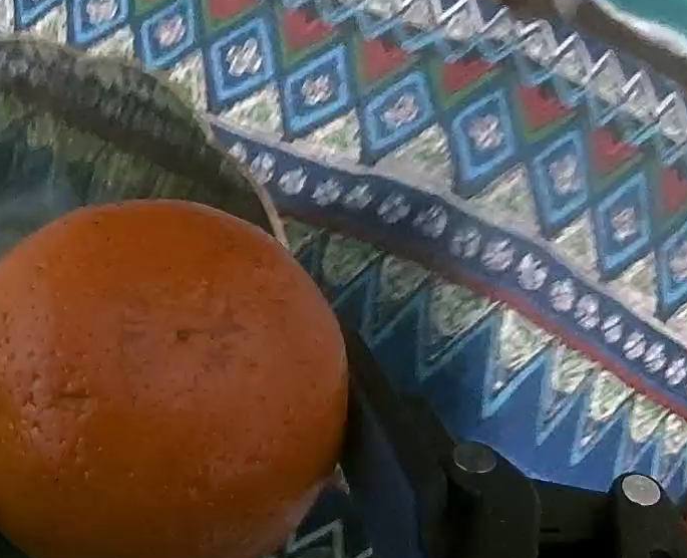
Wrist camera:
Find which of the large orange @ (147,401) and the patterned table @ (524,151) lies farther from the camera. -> The patterned table.
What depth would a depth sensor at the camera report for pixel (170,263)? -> 8.9 cm.
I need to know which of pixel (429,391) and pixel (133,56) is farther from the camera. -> Pixel (133,56).
